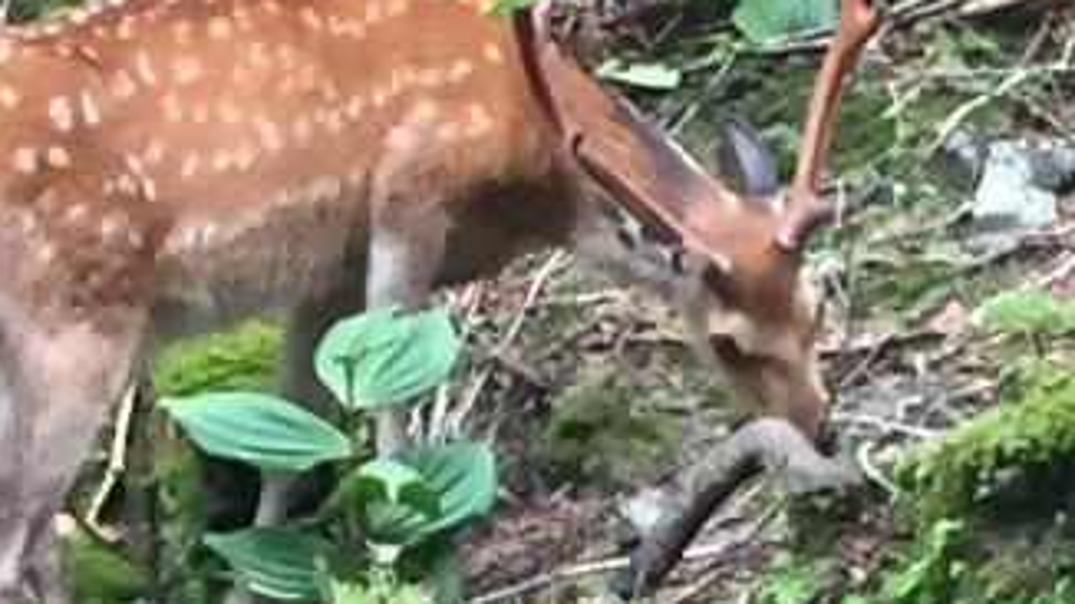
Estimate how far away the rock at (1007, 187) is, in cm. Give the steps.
Edges: (1013, 139), (1013, 234)
Real size ≈ 22.2 cm
Apparent size = 234 − 139 = 95 px
Focal length ≈ 2720 px
Depth = focal length × real size ÷ apparent size = 2720 × 22.2 ÷ 95 = 635.6 cm
